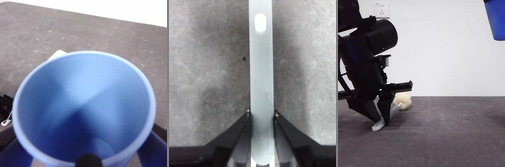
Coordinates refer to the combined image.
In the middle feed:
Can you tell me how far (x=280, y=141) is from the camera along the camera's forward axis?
100 mm

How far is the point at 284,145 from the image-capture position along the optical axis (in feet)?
0.303

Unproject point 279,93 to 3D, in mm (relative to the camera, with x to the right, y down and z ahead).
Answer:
(25, 9, 141)

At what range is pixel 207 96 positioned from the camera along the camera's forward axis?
0.137m

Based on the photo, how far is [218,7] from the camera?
14.9 centimetres

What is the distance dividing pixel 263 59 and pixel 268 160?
0.074 m

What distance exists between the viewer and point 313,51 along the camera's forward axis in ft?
0.489

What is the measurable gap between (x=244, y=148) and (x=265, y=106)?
0.105 feet

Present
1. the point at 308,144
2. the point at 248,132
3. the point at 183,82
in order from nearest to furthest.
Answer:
the point at 308,144 → the point at 248,132 → the point at 183,82

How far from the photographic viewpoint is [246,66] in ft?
0.468

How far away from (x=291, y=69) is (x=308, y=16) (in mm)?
57

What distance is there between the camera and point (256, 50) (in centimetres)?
11.7

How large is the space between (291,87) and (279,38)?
0.048 m

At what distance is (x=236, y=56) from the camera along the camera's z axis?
14.3cm

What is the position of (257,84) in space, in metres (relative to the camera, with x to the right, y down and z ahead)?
(0.004, 0.001, 0.116)

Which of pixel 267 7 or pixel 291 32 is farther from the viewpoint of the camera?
pixel 291 32

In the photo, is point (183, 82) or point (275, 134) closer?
point (275, 134)
